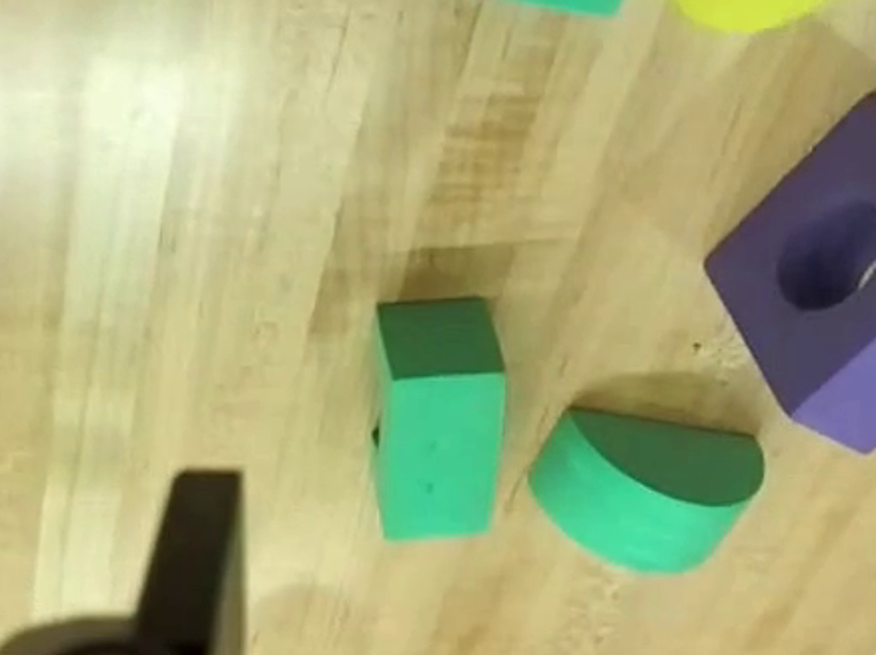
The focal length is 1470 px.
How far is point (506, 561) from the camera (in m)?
0.568
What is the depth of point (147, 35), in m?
0.397
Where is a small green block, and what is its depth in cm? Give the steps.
Location: (435, 441)
Opposite edges: (440, 301), (440, 535)
Apparent size = 535 - 301 = 234 px
Actual size: about 8.0 cm
Distance from the camera = focal length * actual size / apparent size = 1470 * 8.0 / 234 = 50.3 cm
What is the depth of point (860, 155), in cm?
44.3
